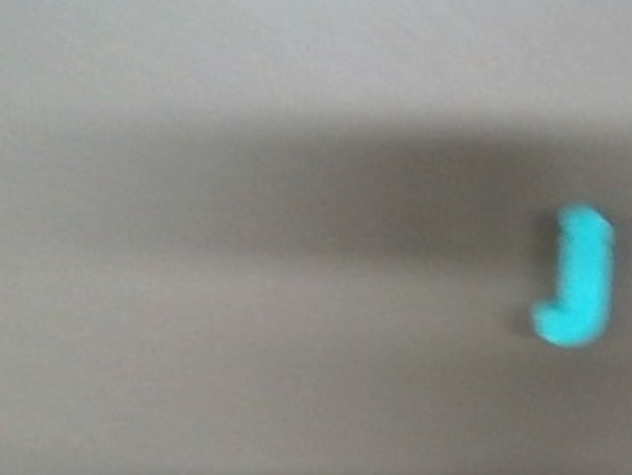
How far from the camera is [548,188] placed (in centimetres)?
20.5

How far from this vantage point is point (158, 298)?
22.0 centimetres

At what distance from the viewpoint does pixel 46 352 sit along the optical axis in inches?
8.93

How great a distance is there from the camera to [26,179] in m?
0.216

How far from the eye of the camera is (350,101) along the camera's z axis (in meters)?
0.204

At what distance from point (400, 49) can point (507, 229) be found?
0.048 m

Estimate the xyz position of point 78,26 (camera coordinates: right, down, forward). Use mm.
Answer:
(-50, -45, 207)

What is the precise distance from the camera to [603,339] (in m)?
0.212

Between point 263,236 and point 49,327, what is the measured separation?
0.058 m

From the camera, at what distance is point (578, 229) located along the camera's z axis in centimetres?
19.9

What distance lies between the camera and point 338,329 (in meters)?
0.218

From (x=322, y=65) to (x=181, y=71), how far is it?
0.031 meters

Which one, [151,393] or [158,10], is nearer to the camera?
[158,10]

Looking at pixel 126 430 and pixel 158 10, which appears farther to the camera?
pixel 126 430

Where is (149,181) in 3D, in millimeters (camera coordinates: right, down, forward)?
(-37, -12, 214)

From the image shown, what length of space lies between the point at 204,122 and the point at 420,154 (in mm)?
49

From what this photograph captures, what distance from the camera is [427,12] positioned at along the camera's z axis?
19.8 cm

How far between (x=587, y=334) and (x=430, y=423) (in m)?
0.047

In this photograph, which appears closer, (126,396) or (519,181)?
(519,181)

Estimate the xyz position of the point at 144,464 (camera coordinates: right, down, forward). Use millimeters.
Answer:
(-44, 59, 232)

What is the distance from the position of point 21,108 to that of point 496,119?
0.349 feet
